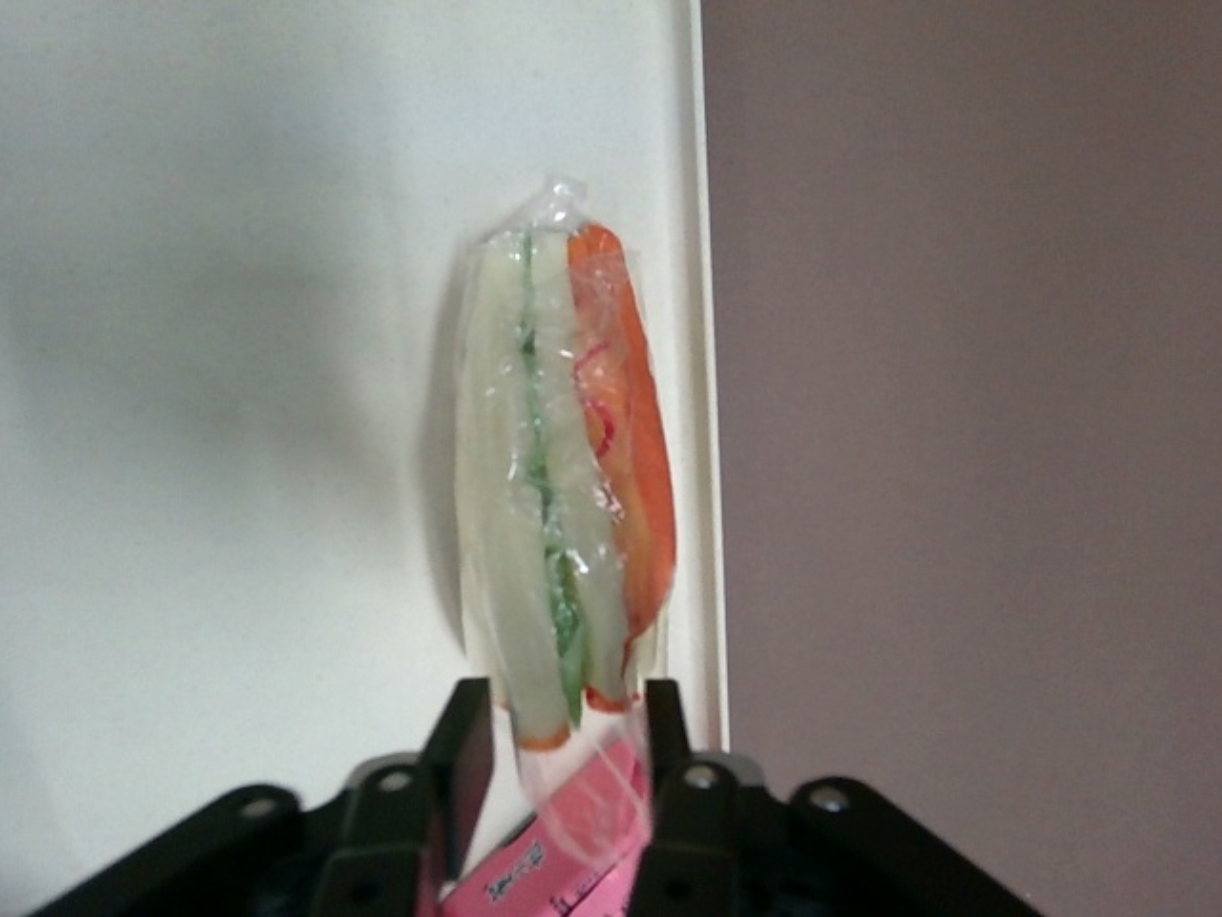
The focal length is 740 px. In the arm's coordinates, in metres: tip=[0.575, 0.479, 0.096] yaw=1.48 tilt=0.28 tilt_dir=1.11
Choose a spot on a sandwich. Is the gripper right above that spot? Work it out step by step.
Sandwich: pixel (566, 516)
Going straight down, the gripper lands at: (573, 712)
Error right in the image ≈ 0.005 m
Error up in the image ≈ 0.036 m
Image right, in the arm's axes = (cos(yaw), sin(yaw)) = (cos(1.48), sin(1.48)) = (0.091, 0.996)
Image up, in the arm's axes = (-sin(yaw), cos(yaw)) = (-0.996, 0.091)
Move = error right · image right + error up · image up = 0.005 · (0.091, 0.996) + 0.036 · (-0.996, 0.091) = (-0.035, 0.008) m
Goal = tip + move = (0.575, 0.479) + (-0.035, 0.008) = (0.540, 0.487) m
Length of the move = √((-0.035)² + 0.008²) = 0.036 m
Lined up (within 0.02 m)? 0.036 ≥ 0.02, so no
